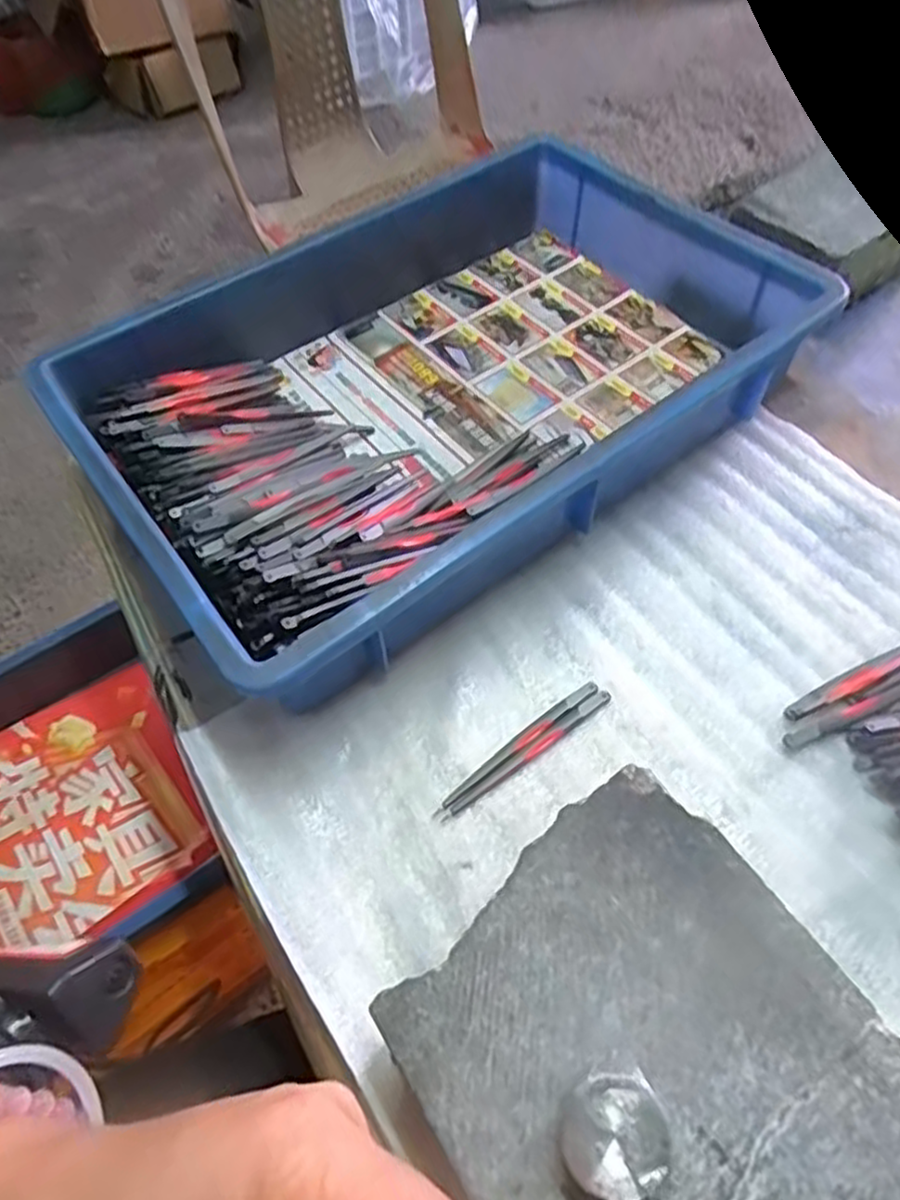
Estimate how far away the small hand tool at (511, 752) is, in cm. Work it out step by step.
Edges: (434, 818), (603, 689)
Real size across the view ≈ 11.0 cm
Apparent size = √((603 - 434)² + (818 - 689)²) = 213 px
Focal length ≈ 740 px
Depth = focal length · real size / apparent size = 740 · 11.0 / 213 = 38.2 cm
